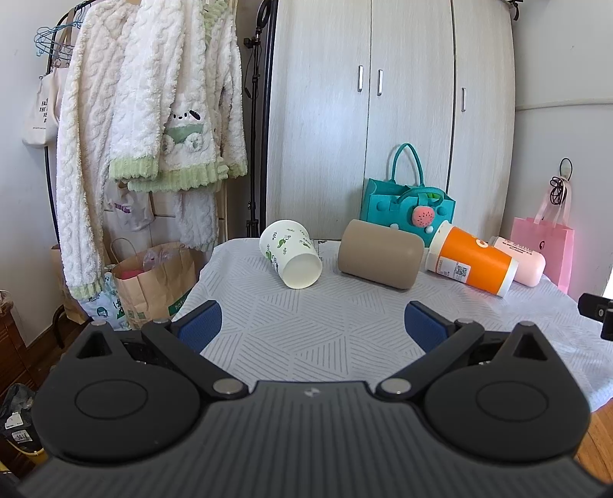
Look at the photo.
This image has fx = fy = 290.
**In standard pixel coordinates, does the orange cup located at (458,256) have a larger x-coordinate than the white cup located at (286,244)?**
Yes

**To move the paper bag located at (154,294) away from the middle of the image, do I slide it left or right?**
Left

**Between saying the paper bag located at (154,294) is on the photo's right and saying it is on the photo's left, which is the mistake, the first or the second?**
The first

